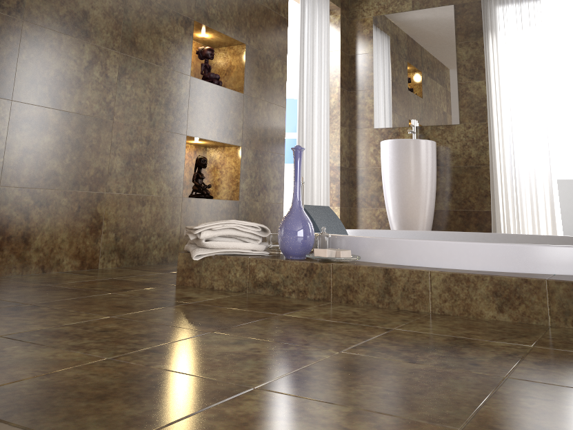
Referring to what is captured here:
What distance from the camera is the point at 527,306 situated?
182 centimetres

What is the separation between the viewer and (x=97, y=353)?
50.4 inches

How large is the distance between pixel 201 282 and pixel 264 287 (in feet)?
0.91

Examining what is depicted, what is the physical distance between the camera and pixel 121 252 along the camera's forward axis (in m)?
3.11

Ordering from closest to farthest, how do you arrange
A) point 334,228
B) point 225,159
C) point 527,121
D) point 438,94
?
point 334,228
point 225,159
point 527,121
point 438,94

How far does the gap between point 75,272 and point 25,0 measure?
1.23m

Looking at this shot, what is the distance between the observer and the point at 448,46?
509 cm

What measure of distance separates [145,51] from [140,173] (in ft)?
2.16

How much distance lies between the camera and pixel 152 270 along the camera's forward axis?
2.98 metres

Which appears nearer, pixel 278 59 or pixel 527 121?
pixel 278 59

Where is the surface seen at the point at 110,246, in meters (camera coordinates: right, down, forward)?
(-0.86, 0.15, 3.04)

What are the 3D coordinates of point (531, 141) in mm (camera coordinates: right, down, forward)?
(1943, -570, 4755)

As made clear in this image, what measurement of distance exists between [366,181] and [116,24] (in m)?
3.08

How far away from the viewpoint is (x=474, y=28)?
4985 millimetres

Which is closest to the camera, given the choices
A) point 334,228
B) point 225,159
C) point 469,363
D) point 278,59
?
point 469,363

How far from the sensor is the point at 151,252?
3299 mm

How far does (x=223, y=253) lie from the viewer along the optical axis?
2.36 meters

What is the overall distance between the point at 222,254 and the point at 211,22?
187 cm

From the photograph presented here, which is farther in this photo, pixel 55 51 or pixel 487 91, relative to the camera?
pixel 487 91

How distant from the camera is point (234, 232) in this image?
236 centimetres

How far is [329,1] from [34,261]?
353 cm

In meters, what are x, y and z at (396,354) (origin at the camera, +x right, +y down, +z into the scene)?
(0.23, 0.28, 1.37)

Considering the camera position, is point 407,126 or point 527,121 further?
point 407,126
